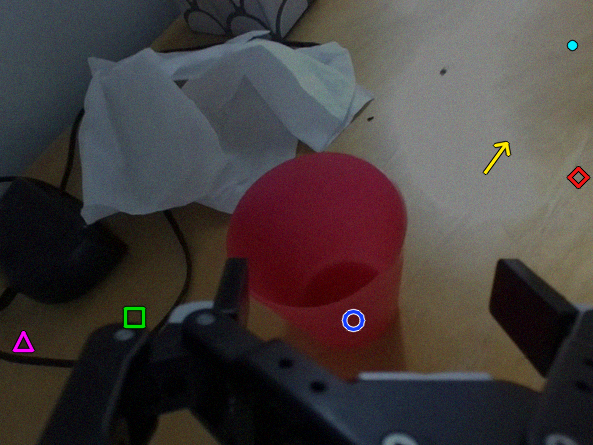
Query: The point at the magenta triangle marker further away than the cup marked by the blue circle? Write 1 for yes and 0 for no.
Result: 1
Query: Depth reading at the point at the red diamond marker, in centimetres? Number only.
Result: 26.1
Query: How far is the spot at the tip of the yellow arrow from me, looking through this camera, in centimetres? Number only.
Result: 28.5
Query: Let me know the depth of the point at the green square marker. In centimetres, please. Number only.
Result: 29.2
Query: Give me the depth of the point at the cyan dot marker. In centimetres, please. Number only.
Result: 31.0
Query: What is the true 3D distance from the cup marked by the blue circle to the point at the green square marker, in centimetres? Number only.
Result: 16.0
